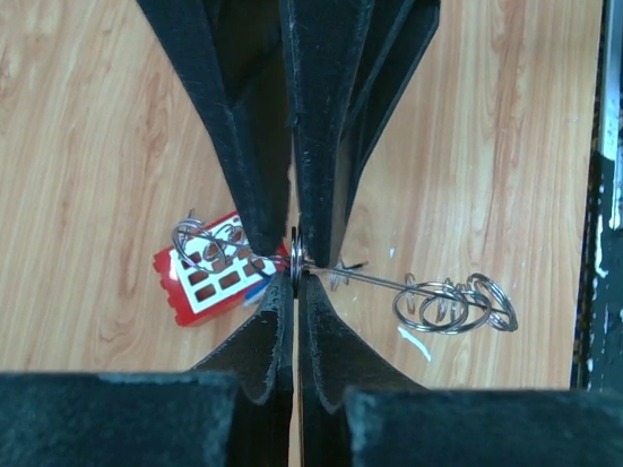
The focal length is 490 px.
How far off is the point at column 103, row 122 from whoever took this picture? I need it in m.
roughly 0.46m
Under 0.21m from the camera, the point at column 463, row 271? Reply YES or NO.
NO
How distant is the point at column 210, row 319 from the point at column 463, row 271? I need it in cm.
roughly 20cm
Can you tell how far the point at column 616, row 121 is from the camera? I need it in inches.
roughly 15in
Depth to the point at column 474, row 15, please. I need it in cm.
roughly 41cm
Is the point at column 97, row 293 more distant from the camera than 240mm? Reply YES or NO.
YES
